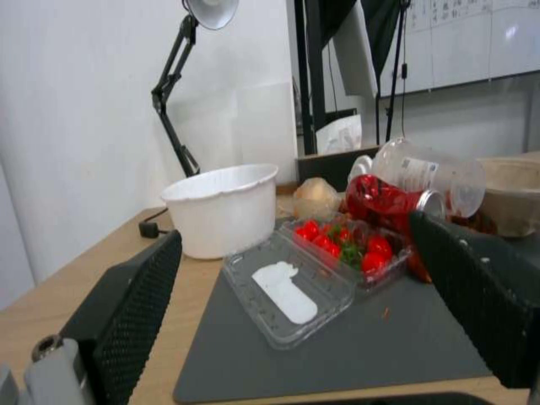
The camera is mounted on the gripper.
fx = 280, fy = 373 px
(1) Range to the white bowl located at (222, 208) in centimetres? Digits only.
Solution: 44.6
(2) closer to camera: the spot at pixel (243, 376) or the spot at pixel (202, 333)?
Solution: spot at pixel (243, 376)
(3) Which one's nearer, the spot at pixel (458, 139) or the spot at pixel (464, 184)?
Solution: spot at pixel (464, 184)
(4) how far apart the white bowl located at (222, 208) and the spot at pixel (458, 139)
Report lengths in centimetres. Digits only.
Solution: 321.0
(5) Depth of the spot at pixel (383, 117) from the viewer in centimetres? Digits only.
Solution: 278.1
